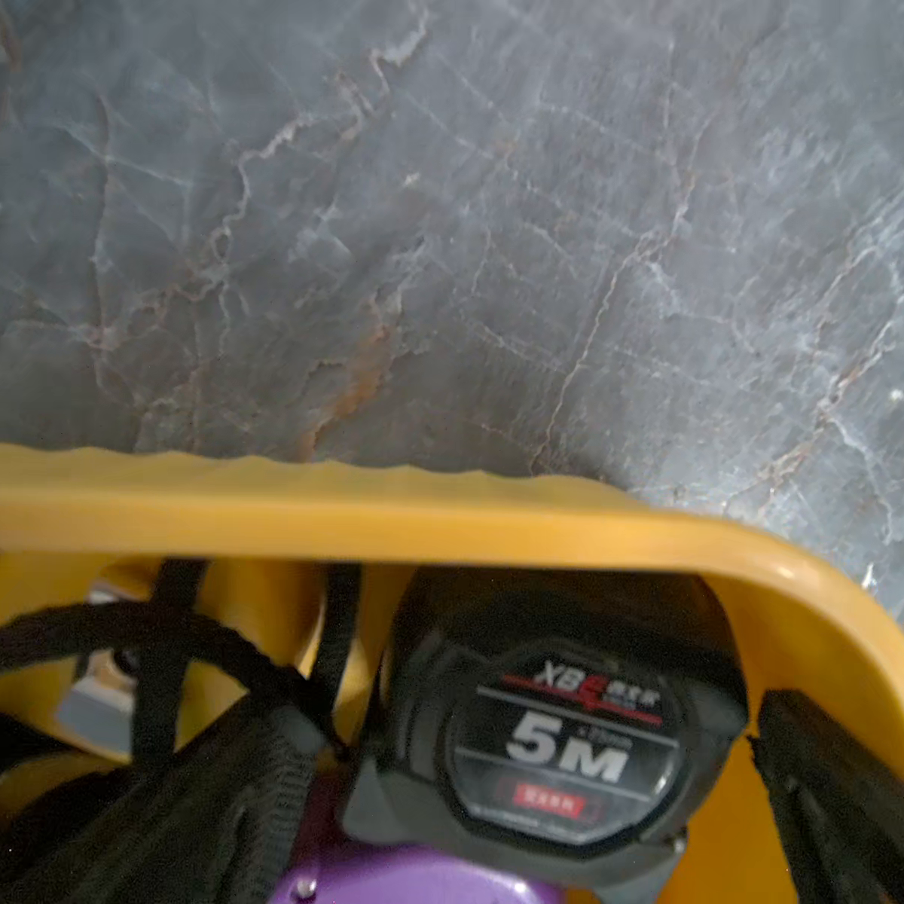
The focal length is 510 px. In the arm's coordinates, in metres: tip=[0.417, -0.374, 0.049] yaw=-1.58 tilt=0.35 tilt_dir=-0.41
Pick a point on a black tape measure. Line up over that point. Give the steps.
Black tape measure: at (557, 720)
Spot straight below the gripper: (508, 727)
Offset right in the picture: about 0.006 m
Offset up in the picture: about 0.010 m
Picture right, in the arm's axes = (cos(yaw), sin(yaw)) = (cos(-1.58), sin(-1.58)) = (-0.009, -1.000)
Picture up, in the arm's axes = (-sin(yaw), cos(yaw)) = (1.000, -0.009)
Move = offset right * picture right + offset up * picture up = 0.006 * (-0.009, -1.000) + 0.010 * (1.000, -0.009) = (0.010, -0.006) m
Goal = tip + move = (0.417, -0.374) + (0.010, -0.006) = (0.427, -0.380) m
Distance to move = sqrt(0.010^2 + (-0.006)^2) = 0.012 m
Lined up already (within 0.02 m)? 0.012 < 0.02, so yes
